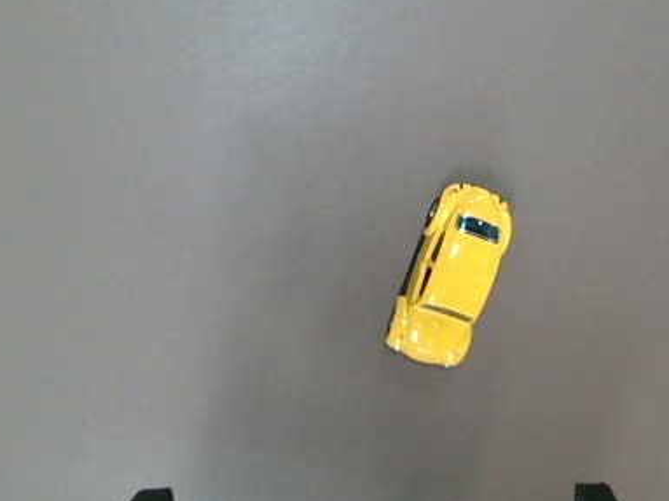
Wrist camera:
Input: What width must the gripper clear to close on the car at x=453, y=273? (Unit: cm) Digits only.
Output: 4.8
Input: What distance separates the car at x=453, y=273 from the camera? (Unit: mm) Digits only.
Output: 374
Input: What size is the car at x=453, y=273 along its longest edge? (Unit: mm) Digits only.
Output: 107
